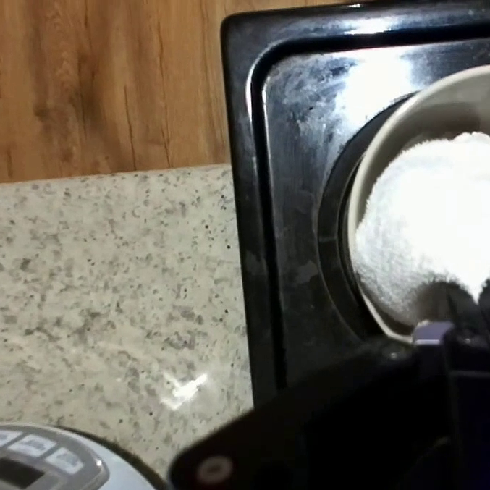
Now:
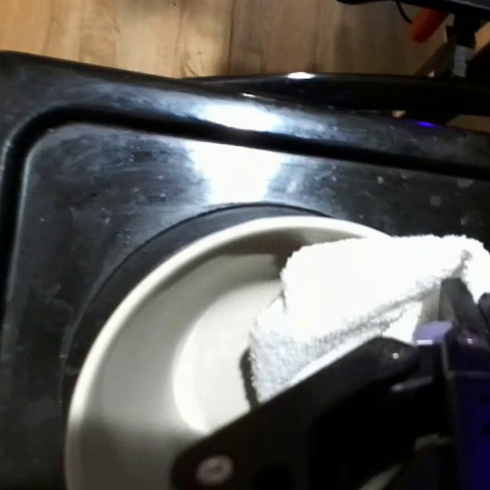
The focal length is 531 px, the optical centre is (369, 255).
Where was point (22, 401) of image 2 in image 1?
[295, 265]
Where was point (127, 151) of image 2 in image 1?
[327, 70]
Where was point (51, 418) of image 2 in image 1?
[315, 275]
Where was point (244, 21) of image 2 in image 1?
out of view
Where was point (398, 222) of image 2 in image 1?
out of view
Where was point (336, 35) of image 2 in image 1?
out of view
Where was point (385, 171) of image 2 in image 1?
out of view
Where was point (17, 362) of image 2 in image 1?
[286, 238]
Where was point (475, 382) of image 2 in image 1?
on the gripper
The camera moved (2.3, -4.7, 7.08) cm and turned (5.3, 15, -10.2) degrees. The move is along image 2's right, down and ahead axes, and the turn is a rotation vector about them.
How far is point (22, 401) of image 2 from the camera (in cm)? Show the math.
Same point in image 1: (295, 265)
Lens distortion: small
Corrected for the turn = (295, 265) rotated by (-5.3, -15, 10.2) degrees = (139, 290)
Shift in x = 139 − 22 = 117 px
Pixels from centre = 139 − 369 = -230 px
Depth = (focal length × move right − pixels from centre × move ahead) ÷ shift = (531 × 2.3 − (-230) × 7.08) ÷ 117 = (1221.3 − (-1628.4)) ÷ 117 = 2849.7 ÷ 117 = 24.4 cm
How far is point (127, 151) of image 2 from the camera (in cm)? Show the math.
Same point in image 1: (327, 70)
Lens distortion: small
Corrected for the turn = (327, 70) rotated by (-5.3, -15, 10.2) degrees = (216, 99)
Shift in x = 216 − 127 = 89 px
Pixels from centre = 216 − 369 = -153 px
Depth = (focal length × move right − pixels from centre × move ahead) ÷ shift = (531 × 2.3 − (-153) × 7.08) ÷ 89 = (1221.3 − (-1083.24)) ÷ 89 = 2304.54 ÷ 89 = 25.9 cm
